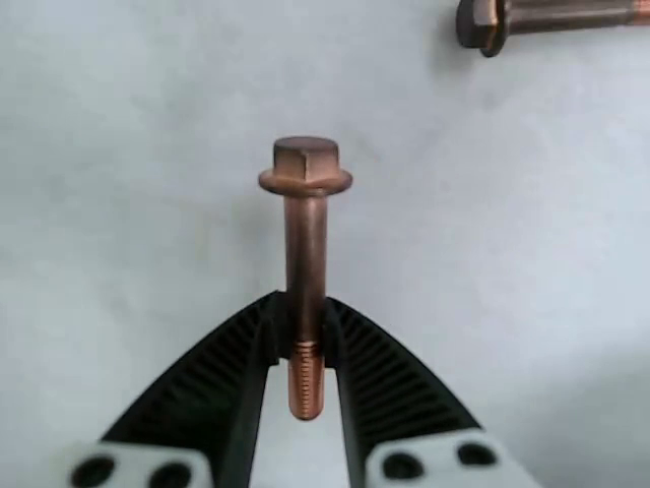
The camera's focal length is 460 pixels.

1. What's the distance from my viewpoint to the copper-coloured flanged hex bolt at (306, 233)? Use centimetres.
That's 11.6 centimeters.
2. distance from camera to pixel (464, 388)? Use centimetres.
Depth: 20.4 centimeters.
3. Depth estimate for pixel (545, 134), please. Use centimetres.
It's 15.8 centimeters away.
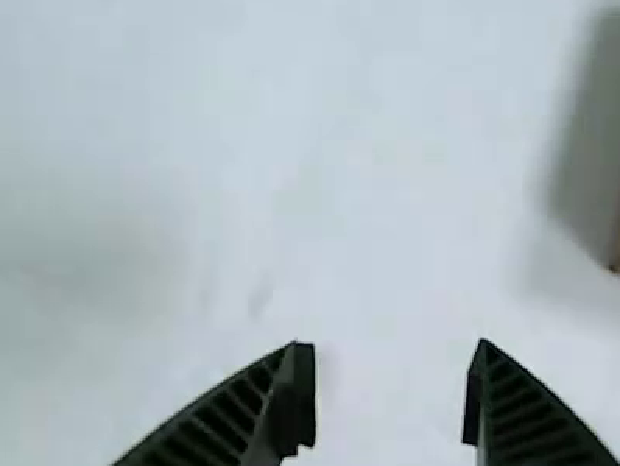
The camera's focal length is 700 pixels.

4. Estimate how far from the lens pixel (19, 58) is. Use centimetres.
The camera is 29.8 centimeters from pixel (19, 58).
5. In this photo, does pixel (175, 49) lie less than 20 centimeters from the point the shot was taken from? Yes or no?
no
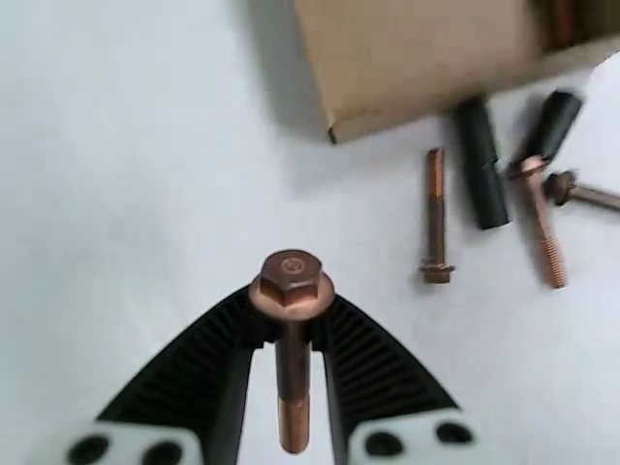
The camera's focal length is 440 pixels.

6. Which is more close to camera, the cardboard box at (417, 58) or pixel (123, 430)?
Pixel (123, 430).
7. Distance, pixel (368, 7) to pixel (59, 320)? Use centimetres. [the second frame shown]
Straight line: 18.4 centimeters.
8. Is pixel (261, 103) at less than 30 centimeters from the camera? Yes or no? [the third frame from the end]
yes
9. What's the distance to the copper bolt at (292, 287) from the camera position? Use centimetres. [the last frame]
The copper bolt at (292, 287) sits about 11.2 centimeters away.
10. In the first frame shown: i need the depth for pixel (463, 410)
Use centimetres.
I'd say 8.8 centimeters.
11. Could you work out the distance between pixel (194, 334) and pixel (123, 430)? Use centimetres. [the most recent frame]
About 3.2 centimeters apart.
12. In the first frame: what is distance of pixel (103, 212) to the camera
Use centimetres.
Approximately 17.1 centimeters.
